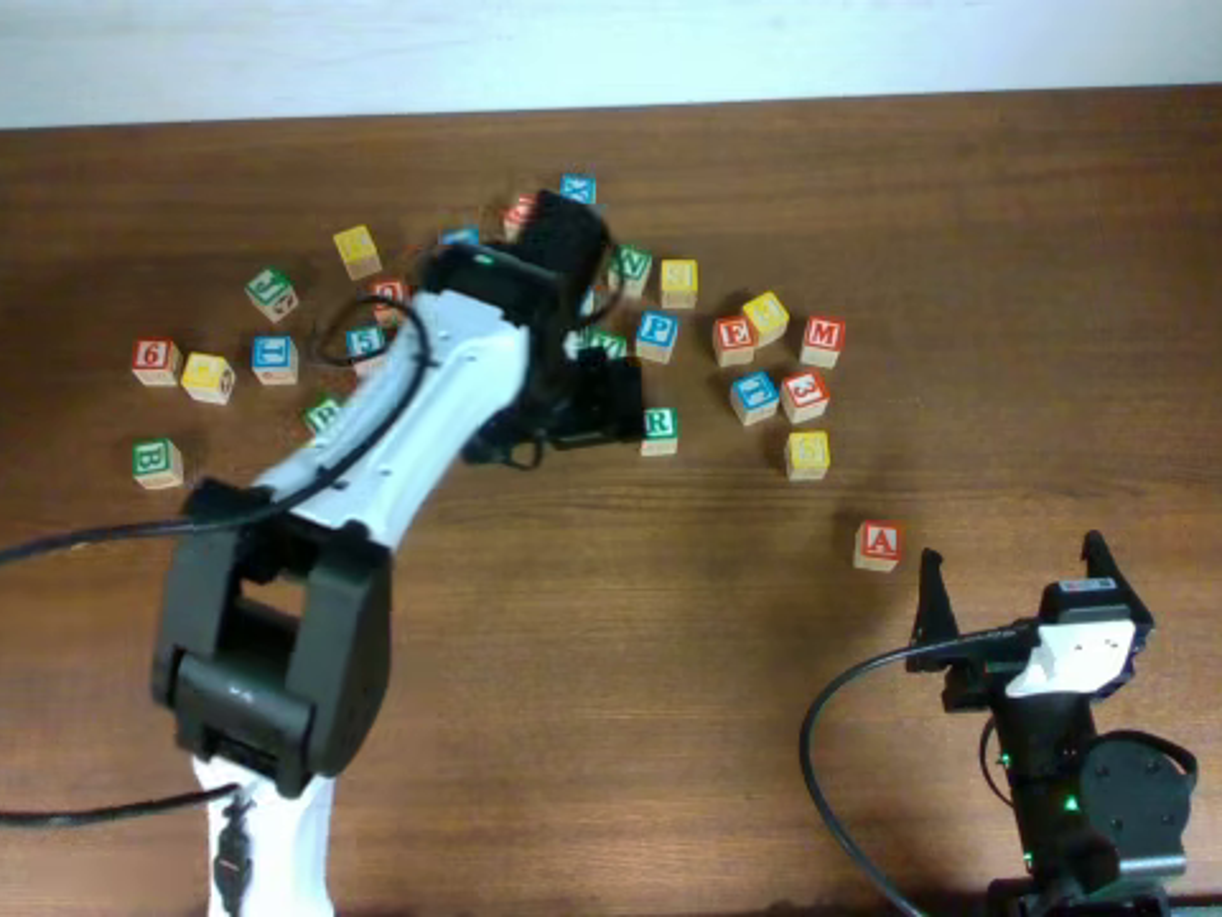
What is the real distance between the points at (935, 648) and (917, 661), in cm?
2.9
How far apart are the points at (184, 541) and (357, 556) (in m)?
0.076
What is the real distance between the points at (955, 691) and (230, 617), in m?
0.441
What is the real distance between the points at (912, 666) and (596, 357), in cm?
29.7
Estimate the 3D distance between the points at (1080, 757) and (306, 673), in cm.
39.9
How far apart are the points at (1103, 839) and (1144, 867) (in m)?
0.023
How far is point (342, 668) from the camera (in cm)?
49.4
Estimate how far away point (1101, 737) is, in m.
0.613
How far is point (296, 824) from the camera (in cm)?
58.4
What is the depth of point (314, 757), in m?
0.511
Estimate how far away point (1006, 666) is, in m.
0.699
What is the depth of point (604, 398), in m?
0.808
